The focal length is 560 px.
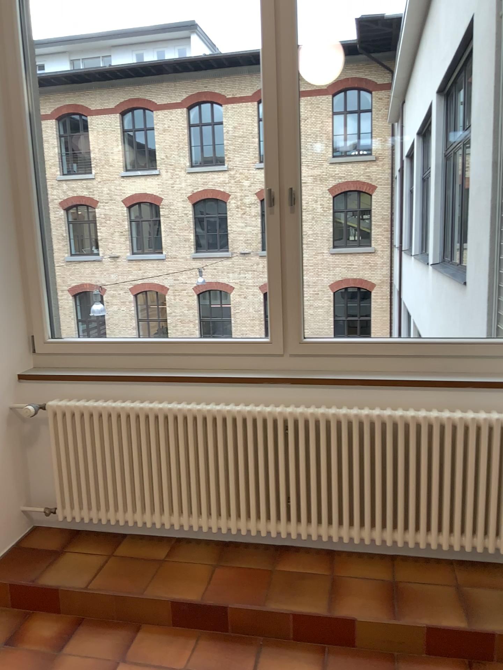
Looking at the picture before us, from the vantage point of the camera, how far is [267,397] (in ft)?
8.27

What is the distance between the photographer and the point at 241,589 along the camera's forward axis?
226 centimetres

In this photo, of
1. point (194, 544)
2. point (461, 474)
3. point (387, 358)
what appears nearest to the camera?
point (461, 474)

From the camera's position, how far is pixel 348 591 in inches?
87.8

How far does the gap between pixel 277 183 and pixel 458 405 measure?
1216mm

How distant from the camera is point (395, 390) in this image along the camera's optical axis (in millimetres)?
2434

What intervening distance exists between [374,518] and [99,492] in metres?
1.29

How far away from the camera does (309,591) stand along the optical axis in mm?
2234

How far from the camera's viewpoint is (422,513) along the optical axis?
2.36m

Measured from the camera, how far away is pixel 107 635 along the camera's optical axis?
7.20ft

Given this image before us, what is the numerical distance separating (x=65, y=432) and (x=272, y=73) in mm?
1870

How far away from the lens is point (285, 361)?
100 inches

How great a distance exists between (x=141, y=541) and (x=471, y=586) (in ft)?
4.85

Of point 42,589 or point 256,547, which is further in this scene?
point 256,547

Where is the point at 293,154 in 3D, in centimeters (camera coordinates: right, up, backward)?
(19, 75, -241)

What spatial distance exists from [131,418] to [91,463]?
326 mm

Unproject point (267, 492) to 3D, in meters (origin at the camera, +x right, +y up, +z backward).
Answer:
(0.08, -0.74, -2.50)

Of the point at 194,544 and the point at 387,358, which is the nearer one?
the point at 387,358

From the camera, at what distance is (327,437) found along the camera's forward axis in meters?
2.42

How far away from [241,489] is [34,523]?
1.12 meters

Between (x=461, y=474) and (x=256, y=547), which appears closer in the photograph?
(x=461, y=474)

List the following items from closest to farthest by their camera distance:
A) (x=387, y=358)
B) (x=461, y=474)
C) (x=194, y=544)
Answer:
(x=461, y=474) → (x=387, y=358) → (x=194, y=544)

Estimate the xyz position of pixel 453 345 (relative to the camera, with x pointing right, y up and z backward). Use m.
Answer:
(0.88, -0.08, -2.42)
